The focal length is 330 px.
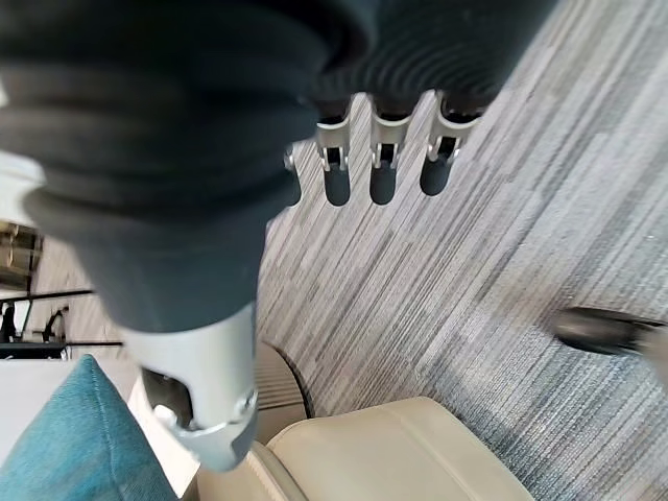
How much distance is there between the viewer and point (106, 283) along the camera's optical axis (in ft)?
0.20

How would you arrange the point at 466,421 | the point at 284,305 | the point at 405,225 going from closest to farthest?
1. the point at 466,421
2. the point at 405,225
3. the point at 284,305

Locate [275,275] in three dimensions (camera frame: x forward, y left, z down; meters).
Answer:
(1.097, 0.150, 0.025)

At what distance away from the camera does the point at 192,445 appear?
3.23 inches

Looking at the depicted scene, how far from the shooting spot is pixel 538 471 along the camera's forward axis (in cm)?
55.6

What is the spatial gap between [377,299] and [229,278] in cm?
77.0

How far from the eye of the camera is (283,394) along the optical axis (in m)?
0.85

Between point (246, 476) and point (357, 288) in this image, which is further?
point (357, 288)

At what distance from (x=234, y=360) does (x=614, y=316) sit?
0.65 meters

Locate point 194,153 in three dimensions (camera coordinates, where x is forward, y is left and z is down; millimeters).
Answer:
(50, 19, -17)

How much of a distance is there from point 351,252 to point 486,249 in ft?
1.11

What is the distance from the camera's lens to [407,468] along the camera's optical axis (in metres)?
0.41

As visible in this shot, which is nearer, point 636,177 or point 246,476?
point 246,476

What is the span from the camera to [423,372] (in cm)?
71.0

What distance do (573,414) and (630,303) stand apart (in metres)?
0.20

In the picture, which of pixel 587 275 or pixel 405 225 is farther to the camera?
pixel 405 225

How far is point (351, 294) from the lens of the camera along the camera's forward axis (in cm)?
87.1

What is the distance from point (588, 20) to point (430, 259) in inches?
20.70

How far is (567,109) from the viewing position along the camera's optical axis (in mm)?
610

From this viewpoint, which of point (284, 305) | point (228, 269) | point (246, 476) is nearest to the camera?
point (228, 269)

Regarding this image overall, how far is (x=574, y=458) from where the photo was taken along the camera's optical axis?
0.53m

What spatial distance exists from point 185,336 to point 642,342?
0.67 m

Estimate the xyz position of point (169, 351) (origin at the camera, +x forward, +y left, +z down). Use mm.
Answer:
(67, 30, 17)
